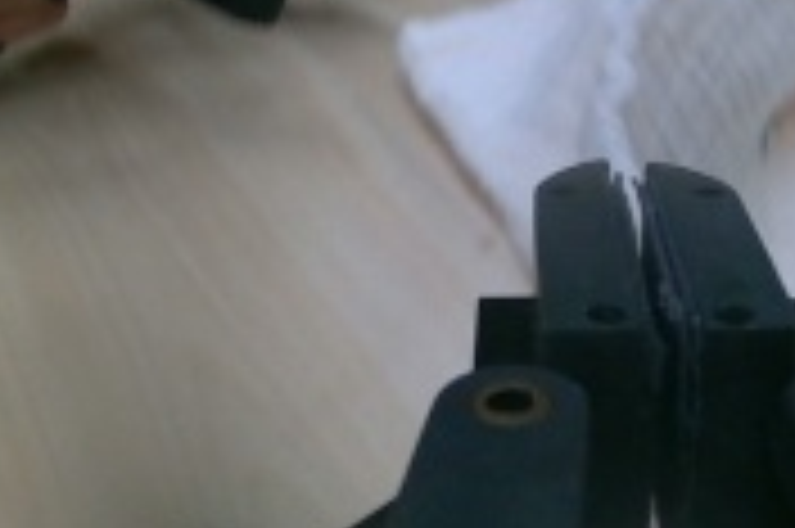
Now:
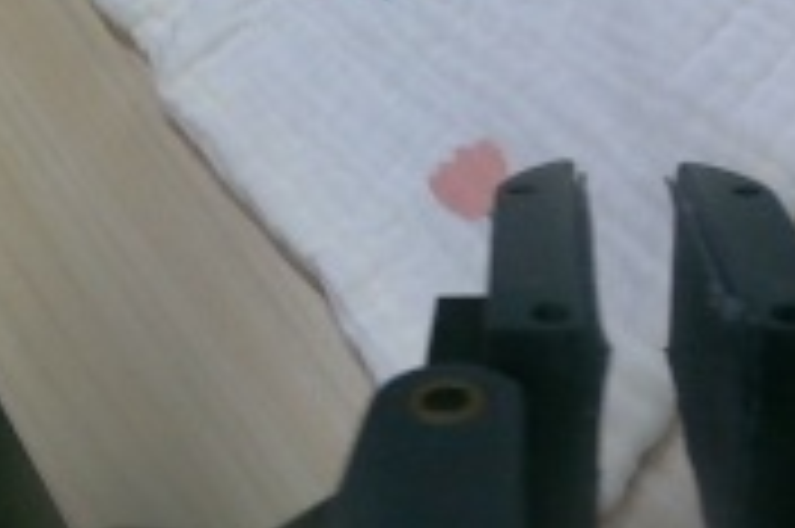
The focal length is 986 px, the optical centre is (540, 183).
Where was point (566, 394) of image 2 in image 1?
on the gripper
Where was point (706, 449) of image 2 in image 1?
on the gripper
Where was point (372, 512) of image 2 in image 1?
on the gripper
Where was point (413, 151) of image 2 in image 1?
out of view
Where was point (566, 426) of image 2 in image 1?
on the gripper
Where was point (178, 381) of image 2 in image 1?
out of view
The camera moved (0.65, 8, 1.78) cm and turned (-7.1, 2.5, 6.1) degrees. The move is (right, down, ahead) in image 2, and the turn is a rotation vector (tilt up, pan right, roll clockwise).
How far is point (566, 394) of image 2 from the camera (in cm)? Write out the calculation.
Match in image 1: it moves with the camera, so can't triangulate
Depth by eye ≈ 7.5 cm
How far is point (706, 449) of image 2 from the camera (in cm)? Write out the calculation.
Match in image 1: it moves with the camera, so can't triangulate
Depth by eye ≈ 8.4 cm
